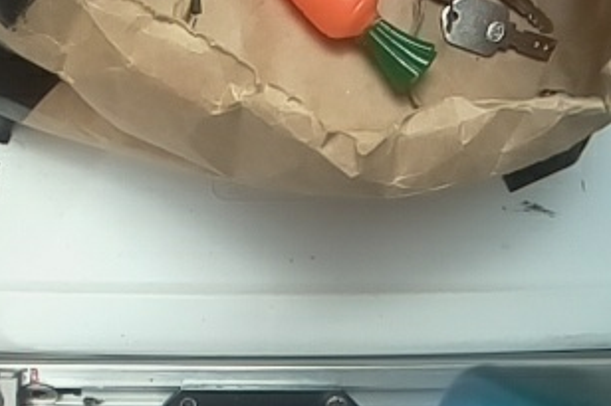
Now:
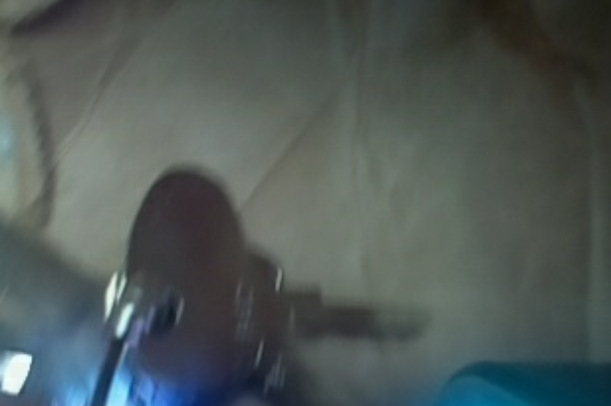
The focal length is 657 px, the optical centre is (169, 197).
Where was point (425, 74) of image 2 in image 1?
out of view
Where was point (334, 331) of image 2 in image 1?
out of view
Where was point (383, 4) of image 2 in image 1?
out of view
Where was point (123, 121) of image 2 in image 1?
out of view
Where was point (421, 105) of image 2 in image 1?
out of view
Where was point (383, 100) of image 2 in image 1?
out of view
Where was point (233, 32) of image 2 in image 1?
out of view
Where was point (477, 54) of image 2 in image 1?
out of view
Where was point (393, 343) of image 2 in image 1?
out of view
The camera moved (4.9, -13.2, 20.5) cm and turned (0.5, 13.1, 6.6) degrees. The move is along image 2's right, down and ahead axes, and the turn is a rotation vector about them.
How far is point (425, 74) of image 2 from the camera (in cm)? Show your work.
In image 1: out of view, so can't triangulate
Depth ≈ 9.9 cm
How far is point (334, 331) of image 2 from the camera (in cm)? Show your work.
In image 1: out of view, so can't triangulate
Depth ≈ 10.2 cm
